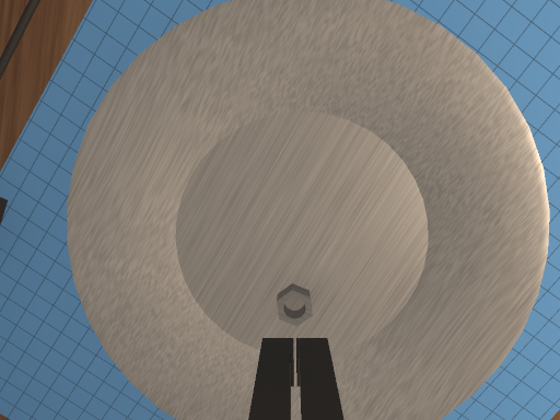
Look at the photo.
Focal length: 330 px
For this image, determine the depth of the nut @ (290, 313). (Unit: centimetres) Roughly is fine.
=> 16 cm
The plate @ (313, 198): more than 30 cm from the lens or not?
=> No
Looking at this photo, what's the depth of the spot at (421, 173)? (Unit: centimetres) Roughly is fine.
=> 15 cm
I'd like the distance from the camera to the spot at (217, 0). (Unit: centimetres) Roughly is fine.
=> 15 cm
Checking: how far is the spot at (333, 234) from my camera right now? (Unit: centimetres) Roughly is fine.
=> 16 cm
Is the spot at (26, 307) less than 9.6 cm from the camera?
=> No
